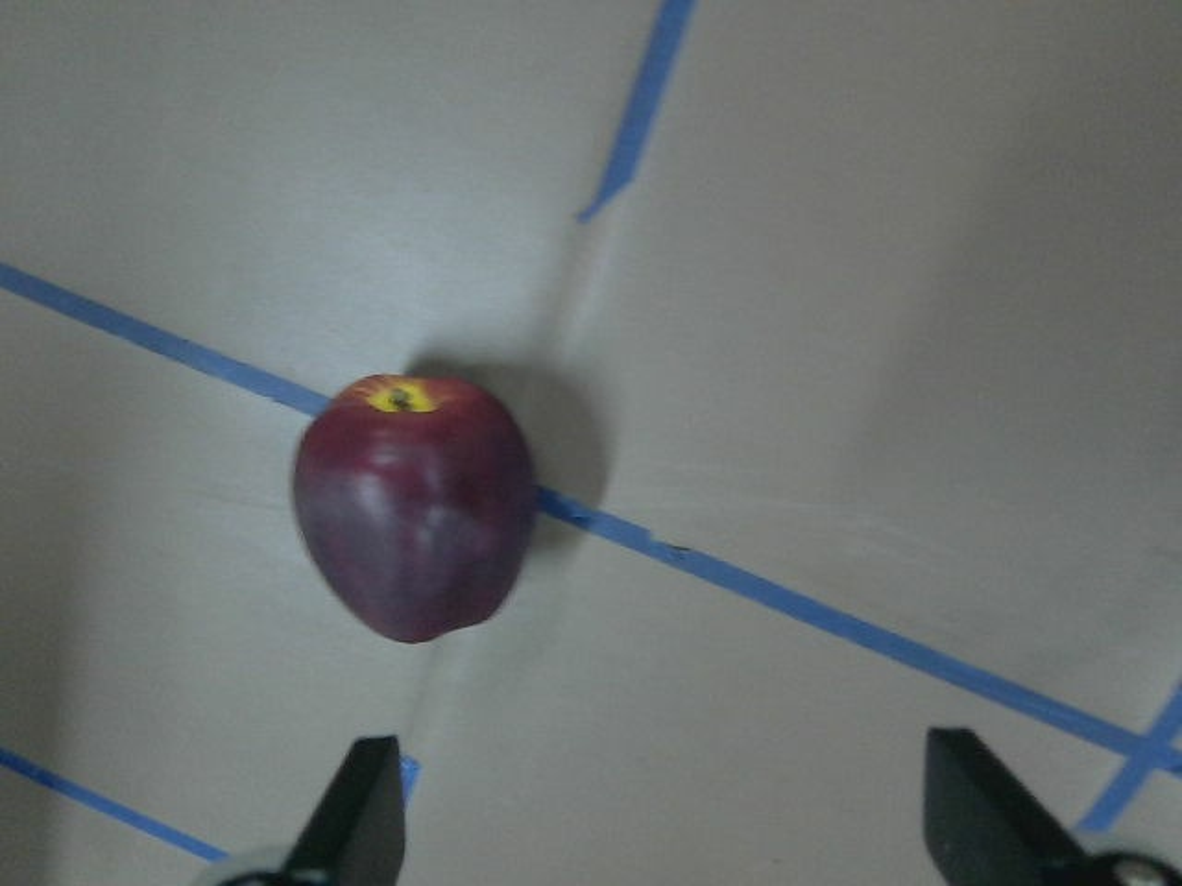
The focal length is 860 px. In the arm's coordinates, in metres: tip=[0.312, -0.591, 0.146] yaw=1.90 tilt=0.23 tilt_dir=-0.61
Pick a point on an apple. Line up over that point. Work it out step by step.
Apple: pixel (412, 480)
Going straight down, the gripper lands at: (707, 504)
Error right in the image ≈ -0.084 m
Error up in the image ≈ 0.022 m
Image right, in the arm's axes = (cos(yaw), sin(yaw)) = (cos(1.90), sin(1.90)) = (-0.323, 0.946)
Image up, in the arm's axes = (-sin(yaw), cos(yaw)) = (-0.946, -0.323)
Move = error right × image right + error up × image up = -0.084 × (-0.323, 0.946) + 0.022 × (-0.946, -0.323) = (0.006, -0.087) m
New position = tip + move = (0.312, -0.591) + (0.006, -0.087) = (0.318, -0.678) m
Distance to move = √(0.006² + (-0.087)²) = 0.087 m
Lined up before moving (within 0.02 m)? 0.087 ≥ 0.02, so no
